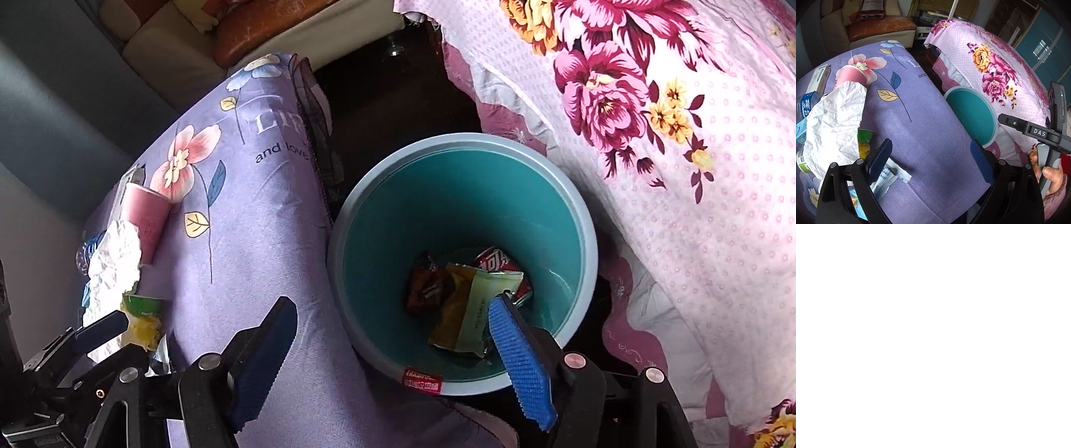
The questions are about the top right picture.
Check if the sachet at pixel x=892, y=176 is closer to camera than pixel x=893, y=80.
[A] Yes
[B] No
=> A
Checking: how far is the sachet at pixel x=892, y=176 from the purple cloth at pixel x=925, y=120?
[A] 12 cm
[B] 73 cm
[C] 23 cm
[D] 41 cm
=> A
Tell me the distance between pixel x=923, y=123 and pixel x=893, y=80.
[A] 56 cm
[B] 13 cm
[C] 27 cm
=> B
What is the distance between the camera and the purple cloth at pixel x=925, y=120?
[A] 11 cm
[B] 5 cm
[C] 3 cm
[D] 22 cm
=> D
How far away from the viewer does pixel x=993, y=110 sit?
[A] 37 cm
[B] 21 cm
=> A
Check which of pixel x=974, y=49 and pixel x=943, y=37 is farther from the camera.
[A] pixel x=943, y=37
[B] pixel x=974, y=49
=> A
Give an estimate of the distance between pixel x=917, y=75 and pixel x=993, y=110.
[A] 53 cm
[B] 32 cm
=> B
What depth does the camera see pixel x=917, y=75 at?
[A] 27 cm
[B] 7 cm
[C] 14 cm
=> A
